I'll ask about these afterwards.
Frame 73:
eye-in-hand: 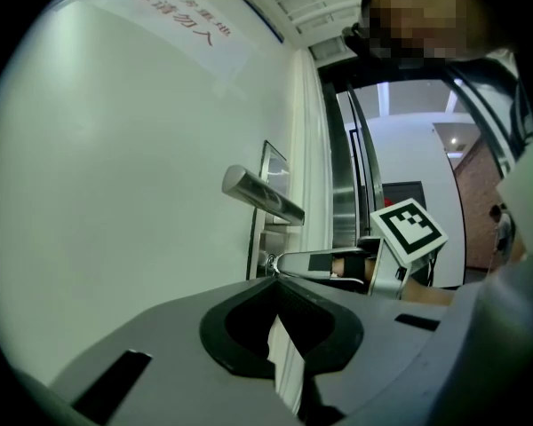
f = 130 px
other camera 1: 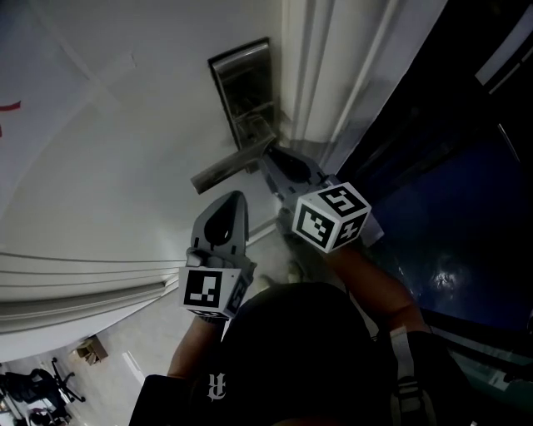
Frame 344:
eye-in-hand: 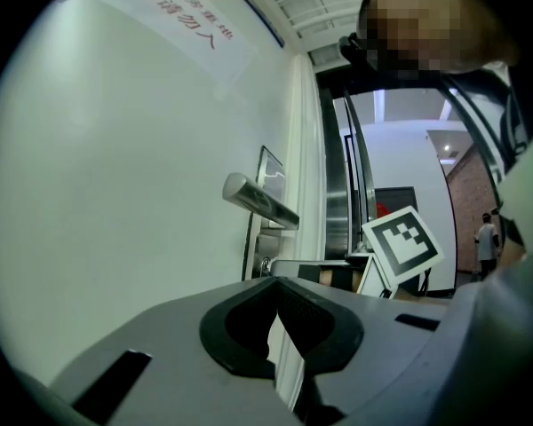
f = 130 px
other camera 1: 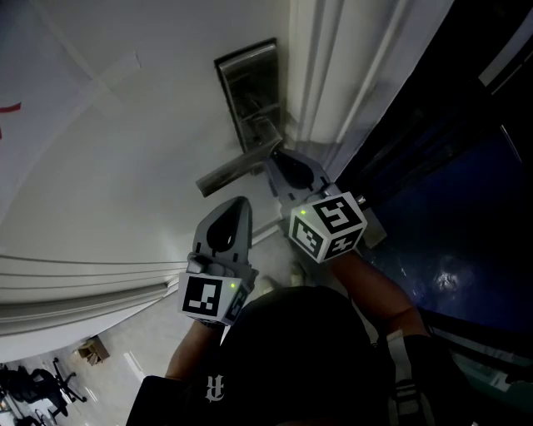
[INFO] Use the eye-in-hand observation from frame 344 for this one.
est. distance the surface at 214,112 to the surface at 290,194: 7.5in
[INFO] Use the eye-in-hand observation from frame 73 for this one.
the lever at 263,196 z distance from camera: 4.2in
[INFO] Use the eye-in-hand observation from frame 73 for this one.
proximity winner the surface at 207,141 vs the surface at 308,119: The surface at 207,141
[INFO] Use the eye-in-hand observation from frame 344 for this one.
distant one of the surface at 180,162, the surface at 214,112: The surface at 214,112
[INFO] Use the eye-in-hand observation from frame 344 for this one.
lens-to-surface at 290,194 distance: 10.5in
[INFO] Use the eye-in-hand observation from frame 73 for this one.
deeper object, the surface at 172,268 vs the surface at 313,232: The surface at 313,232
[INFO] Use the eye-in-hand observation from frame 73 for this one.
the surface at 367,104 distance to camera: 81.3in
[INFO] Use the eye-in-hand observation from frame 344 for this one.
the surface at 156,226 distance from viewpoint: 3.8in
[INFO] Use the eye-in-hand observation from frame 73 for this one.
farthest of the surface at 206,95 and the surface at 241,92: The surface at 241,92
